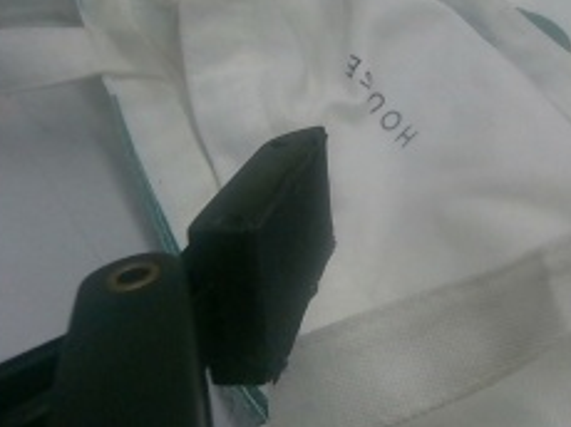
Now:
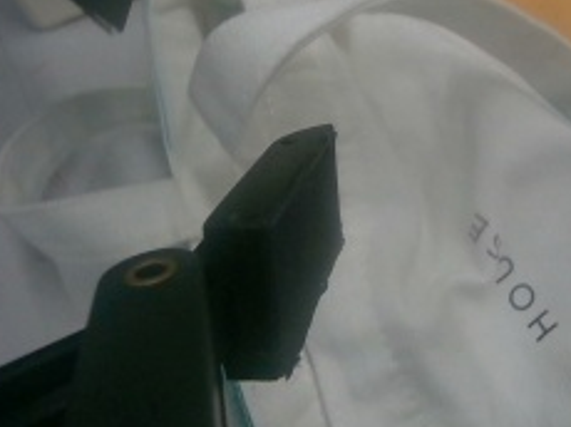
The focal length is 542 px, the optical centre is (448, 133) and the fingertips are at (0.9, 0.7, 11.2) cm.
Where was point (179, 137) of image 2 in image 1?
[94, 3]
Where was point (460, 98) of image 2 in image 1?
out of view
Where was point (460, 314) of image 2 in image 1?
[338, 128]
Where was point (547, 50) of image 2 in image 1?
out of view
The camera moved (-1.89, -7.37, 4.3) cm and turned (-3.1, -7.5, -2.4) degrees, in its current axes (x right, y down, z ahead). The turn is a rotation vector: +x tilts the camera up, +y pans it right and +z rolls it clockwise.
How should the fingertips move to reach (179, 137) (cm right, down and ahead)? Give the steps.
Match in image 1: (94, 3)
Lens distortion: small
With the camera's turn undone = (94, 3) rotated by (3.1, 7.5, 2.4) degrees = (189, -31)
Disparity in y = -31 - 137 = -168 px
Pixels from centre = -31 - 133 = -164 px
Depth = (focal length × move down - pixels from centre × move ahead) / disparity = (542 × (-7.37) - (-164) × 4.3) / (-168) = (-3994.54 - (-705.2)) / (-168) = -3289.34 / (-168) = 19.6 cm
Right of the camera = (x - centre x) × depth / focal length = (179 - 448) × 19.6 / 542 = -9.7 cm
Down from the camera = (y - centre y) × depth / focal length = (137 - 133) × 19.6 / 542 = 0.1 cm
From the fingertips = (right, down, depth) - fingertips = (-9.7, 0.1, 19.6) - (0.9, 0.7, 11.2) = (-10.6, -0.6, 8.4) cm
Would closing now pinch that exact spot? no
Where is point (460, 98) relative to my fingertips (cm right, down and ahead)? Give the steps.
Match in image 1: out of view, so can't triangulate
Estimated depth ≈ 20.7 cm
Right of the camera = (x - centre x) × depth / focal length = (460 - 448) × 20.7 / 542 = 0.5 cm
Down from the camera = (y - centre y) × depth / focal length = (98 - 133) × 20.7 / 542 = -1.3 cm
From the fingertips = (right, down, depth) - fingertips = (0.5, -1.3, 20.7) - (0.9, 0.7, 11.2) = (-0.4, -2.0, 9.5) cm
Would closing now pinch that exact spot? no
